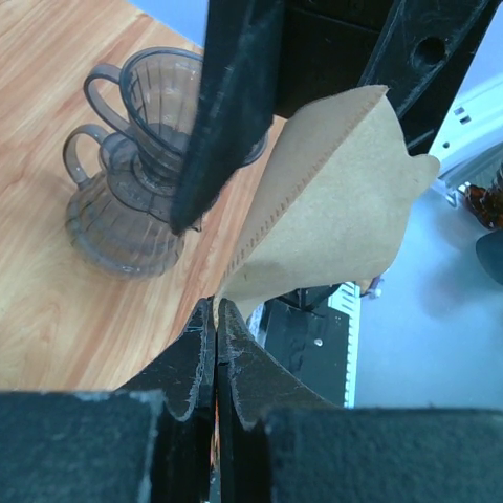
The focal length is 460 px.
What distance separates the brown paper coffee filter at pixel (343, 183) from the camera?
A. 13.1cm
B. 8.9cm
A. 13.1cm
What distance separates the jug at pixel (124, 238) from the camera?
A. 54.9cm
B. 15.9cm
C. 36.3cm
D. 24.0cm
C. 36.3cm
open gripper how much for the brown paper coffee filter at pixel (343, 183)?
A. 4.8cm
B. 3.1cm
A. 4.8cm
